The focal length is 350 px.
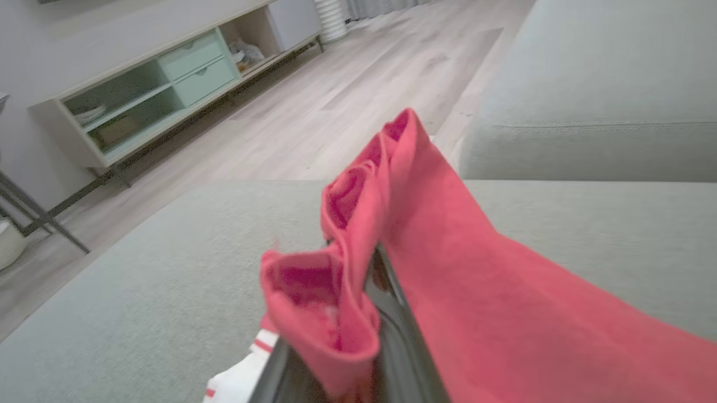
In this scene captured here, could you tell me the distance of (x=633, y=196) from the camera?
0.848ft

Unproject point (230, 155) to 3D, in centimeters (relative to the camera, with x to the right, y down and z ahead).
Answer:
(-62.2, -22.2, 167.8)

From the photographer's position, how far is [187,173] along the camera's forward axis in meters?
1.66

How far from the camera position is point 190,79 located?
1.99 m

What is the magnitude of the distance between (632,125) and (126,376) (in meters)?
0.55

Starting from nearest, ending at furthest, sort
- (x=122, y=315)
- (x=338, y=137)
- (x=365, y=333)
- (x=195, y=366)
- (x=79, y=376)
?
1. (x=365, y=333)
2. (x=195, y=366)
3. (x=79, y=376)
4. (x=122, y=315)
5. (x=338, y=137)

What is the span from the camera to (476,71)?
5.171 ft

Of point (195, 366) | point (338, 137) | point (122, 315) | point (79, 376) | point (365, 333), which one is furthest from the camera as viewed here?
point (338, 137)

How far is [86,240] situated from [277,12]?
191.9 centimetres

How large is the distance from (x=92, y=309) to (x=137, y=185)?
1.68 metres

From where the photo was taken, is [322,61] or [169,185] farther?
[322,61]

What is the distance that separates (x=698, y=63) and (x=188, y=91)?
2.15 m

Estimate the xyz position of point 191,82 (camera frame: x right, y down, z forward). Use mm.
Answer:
(-963, -688, 1993)

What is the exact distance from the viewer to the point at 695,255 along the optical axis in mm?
196

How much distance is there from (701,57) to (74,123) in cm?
212.8

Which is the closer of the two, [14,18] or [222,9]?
[14,18]

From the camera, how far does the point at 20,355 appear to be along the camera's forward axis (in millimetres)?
317

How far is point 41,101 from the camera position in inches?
61.92

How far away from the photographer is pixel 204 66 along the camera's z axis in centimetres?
205.0

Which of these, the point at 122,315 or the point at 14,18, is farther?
the point at 14,18

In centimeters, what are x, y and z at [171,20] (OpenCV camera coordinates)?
(-120.0, -116.1, 221.4)

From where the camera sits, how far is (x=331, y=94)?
1974 millimetres

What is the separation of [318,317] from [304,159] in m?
1.34
